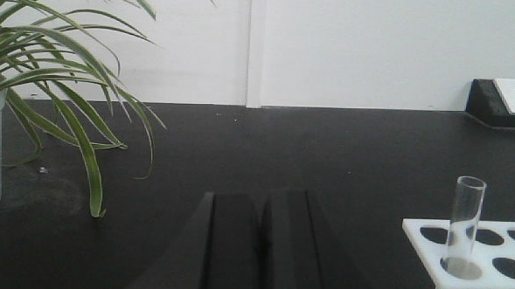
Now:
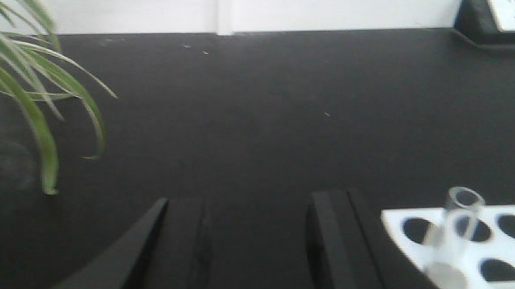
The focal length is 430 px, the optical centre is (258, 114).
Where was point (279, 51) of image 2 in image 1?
[303, 122]
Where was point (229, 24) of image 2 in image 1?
[257, 98]
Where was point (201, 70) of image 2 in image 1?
[232, 132]
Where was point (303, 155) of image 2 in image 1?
[327, 203]
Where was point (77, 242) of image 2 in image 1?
[118, 258]
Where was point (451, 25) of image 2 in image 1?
[463, 109]
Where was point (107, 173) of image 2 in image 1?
[147, 206]
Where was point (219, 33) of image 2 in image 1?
[247, 106]
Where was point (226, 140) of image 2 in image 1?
[254, 187]
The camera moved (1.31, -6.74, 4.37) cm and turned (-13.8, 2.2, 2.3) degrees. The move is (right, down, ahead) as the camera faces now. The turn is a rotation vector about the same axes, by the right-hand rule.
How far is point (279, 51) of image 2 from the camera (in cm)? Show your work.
Match in image 1: (303, 122)
Lens distortion: small
Corrected for the turn = (303, 122) rotated by (13.8, -2.2, -2.3) degrees = (285, 15)
Parallax in y = 15 - 51 = -36 px
Pixels from centre = 15 - 114 = -99 px
Depth = (focal length × move down - pixels from centre × move ahead) / parallax = (430 × (-6.74) - (-99) × 4.37) / (-36) = (-2898.2 - (-432.63)) / (-36) = -2465.57 / (-36) = 68.5 cm
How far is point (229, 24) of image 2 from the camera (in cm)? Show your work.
Match in image 1: (257, 98)
Lens distortion: small
Corrected for the turn = (257, 98) rotated by (13.8, -2.2, -2.3) degrees = (237, -8)
Parallax in y = -8 - 24 = -32 px
Pixels from centre = -8 - 114 = -122 px
Depth = (focal length × move down - pixels from centre × move ahead) / parallax = (430 × (-6.74) - (-122) × 4.37) / (-32) = (-2898.2 - (-533.14)) / (-32) = -2365.06 / (-32) = 73.9 cm
